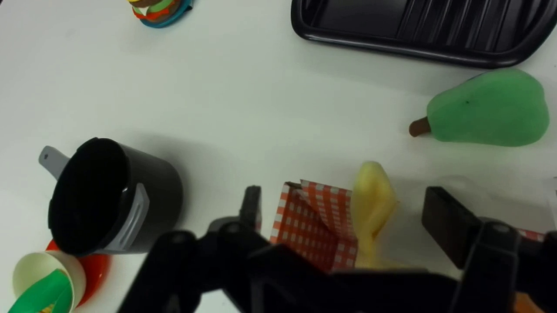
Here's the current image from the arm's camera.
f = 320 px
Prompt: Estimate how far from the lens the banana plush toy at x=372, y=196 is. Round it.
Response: 20 cm

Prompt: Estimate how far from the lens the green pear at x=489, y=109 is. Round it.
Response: 25 cm

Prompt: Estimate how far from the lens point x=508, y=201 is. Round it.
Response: 27 cm

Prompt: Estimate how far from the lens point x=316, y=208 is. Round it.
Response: 25 cm

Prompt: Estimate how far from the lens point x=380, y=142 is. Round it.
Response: 32 cm

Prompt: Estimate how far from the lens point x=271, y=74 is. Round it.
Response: 39 cm

